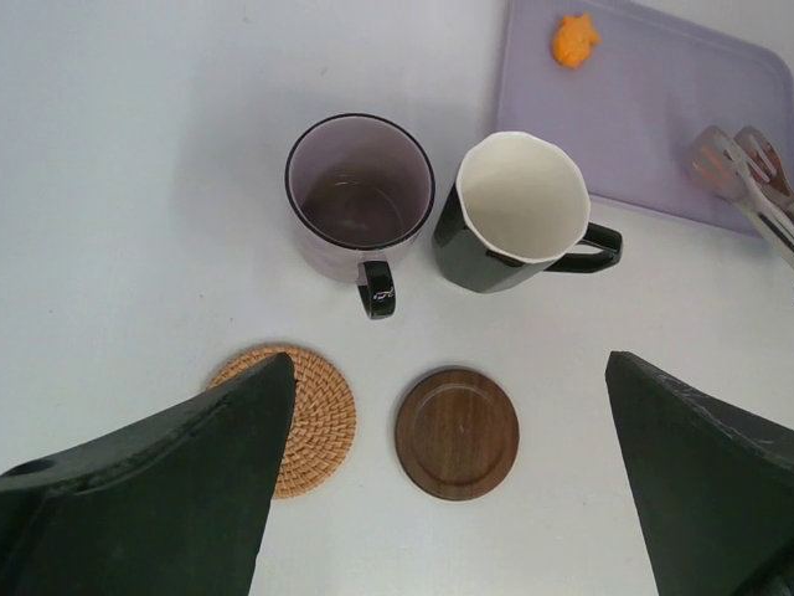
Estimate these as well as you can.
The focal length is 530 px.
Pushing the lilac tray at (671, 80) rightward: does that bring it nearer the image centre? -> No
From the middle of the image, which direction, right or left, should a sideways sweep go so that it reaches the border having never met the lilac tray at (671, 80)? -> Left
